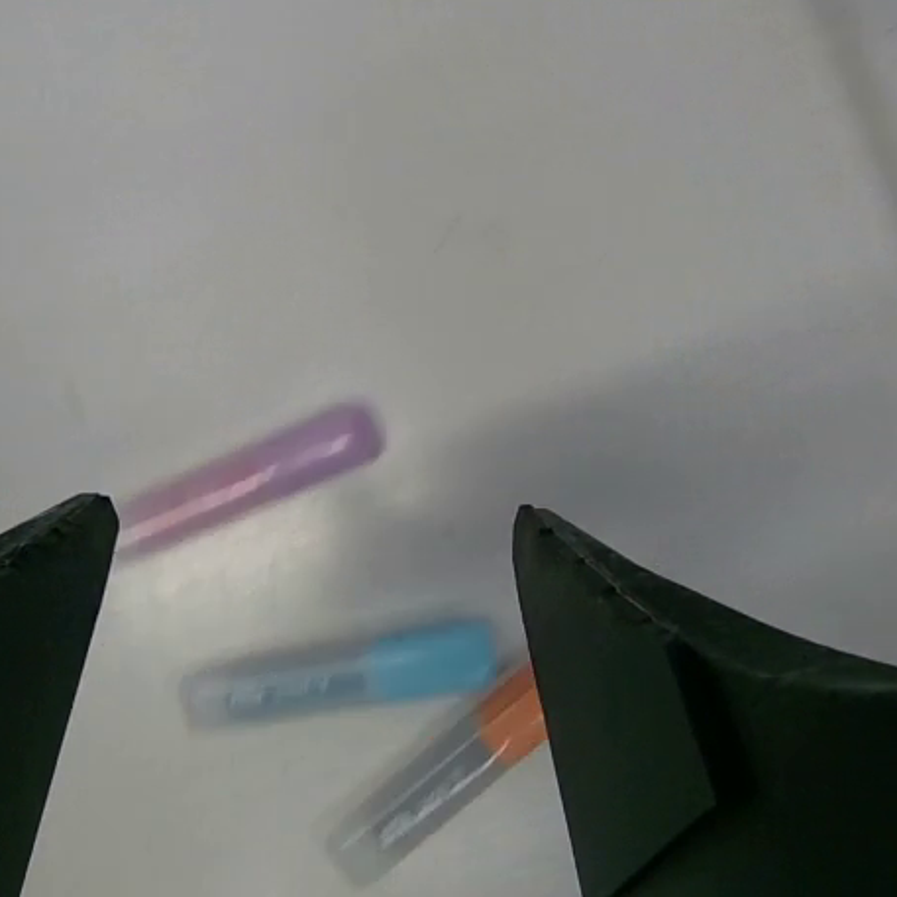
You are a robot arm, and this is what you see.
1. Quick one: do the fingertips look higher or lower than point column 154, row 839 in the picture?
In the picture, the fingertips appear higher than point column 154, row 839.
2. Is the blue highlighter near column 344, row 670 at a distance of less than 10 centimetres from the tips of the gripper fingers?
no
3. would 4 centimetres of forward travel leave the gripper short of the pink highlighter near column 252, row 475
yes
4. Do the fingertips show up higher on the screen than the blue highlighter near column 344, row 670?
Yes.
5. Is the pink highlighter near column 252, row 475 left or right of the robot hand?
Confirmed: left.
